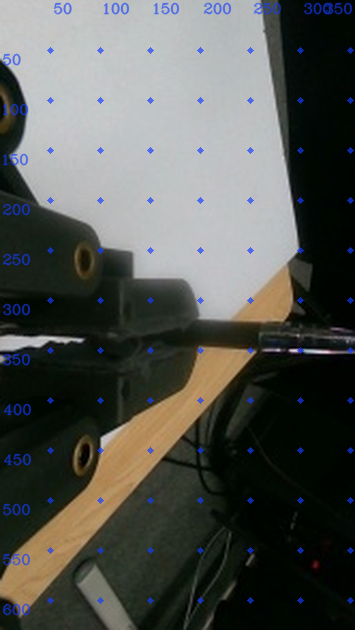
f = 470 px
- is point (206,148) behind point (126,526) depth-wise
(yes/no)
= no
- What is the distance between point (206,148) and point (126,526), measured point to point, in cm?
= 134.9
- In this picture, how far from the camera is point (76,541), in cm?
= 44.2
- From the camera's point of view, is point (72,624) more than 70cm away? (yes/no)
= yes
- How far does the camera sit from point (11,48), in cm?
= 27.0
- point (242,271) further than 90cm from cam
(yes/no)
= no
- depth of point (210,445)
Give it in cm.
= 169.2
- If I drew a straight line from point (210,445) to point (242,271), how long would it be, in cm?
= 130.1
